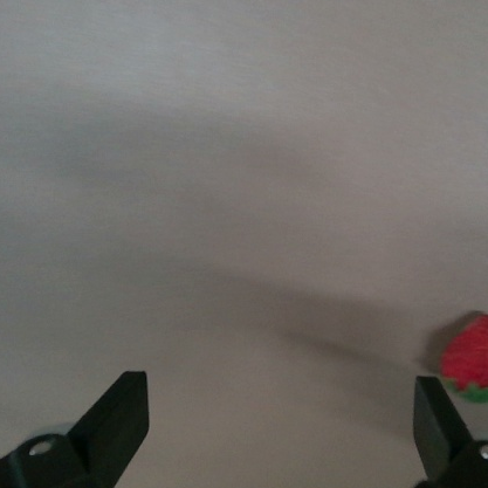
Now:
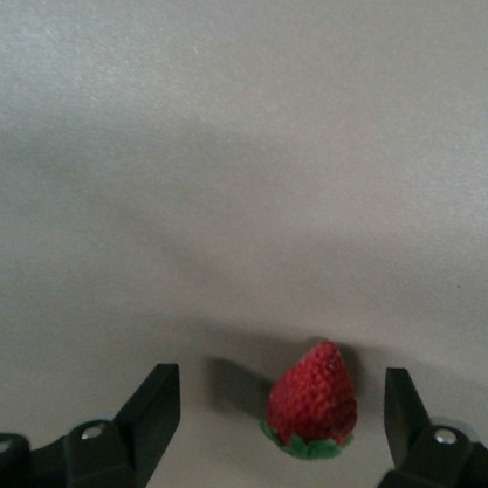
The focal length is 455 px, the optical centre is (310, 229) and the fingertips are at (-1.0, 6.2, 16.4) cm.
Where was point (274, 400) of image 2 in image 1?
[448, 359]
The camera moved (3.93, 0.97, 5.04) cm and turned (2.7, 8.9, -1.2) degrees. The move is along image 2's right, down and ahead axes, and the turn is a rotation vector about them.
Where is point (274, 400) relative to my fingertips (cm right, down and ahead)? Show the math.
Match in image 1: (448, 359)
Lens distortion: small
Corrected for the turn = (448, 359) rotated by (-2.7, -8.9, 1.2) degrees = (372, 380)
Parallax in x = 372 − 274 = 98 px
Pixels from centre = 372 − 310 = 62 px
Depth = (focal length × move right − pixels from centre × move ahead) / parallax = (455 × 3.93 − 62 × 5.04) / 98 = (1788.15 − 312.48) / 98 = 1475.67 / 98 = 15.1 cm
Right of the camera = (x − centre x) × depth / focal length = (274 − 310) × 15.1 / 455 = -1.2 cm
Down from the camera = (y − centre y) × depth / focal length = (400 − 229) × 15.1 / 455 = 5.7 cm
From the fingertips = (right, down, depth) − fingertips = (-1.2, 5.7, 15.1) − (-1.0, 6.2, 16.4) = (-0.2, -0.5, -1.3) cm
If I closed now, would that point be between the fingertips? yes
